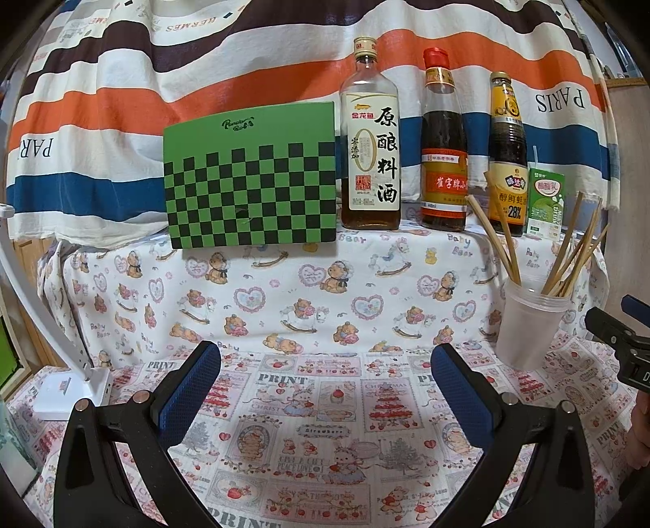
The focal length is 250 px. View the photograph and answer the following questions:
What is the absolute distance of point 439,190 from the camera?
0.875 ft

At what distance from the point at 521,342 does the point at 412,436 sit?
17.3 cm

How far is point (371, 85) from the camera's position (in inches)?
8.76

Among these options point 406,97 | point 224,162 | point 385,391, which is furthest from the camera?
point 406,97

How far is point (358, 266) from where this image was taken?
0.261 m

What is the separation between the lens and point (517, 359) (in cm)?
22.1

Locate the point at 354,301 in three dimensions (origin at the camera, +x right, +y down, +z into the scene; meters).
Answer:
(0.035, 0.034, 0.275)

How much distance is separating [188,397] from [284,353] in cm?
23.2

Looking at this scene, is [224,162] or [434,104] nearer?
[224,162]

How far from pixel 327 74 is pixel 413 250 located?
0.288 meters

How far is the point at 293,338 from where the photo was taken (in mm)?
290

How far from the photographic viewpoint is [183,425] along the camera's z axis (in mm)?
64

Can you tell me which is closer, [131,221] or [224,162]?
[224,162]

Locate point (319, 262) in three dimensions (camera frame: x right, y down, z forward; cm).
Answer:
(-0.4, -0.8, 25.9)

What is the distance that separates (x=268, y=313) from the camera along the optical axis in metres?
0.277

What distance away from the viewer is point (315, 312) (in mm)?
279

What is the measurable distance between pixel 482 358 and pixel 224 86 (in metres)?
0.476

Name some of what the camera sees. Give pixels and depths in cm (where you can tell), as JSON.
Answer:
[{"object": "green drink carton", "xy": [547, 203]}, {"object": "green checkered box", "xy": [252, 179], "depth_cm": 20.8}]
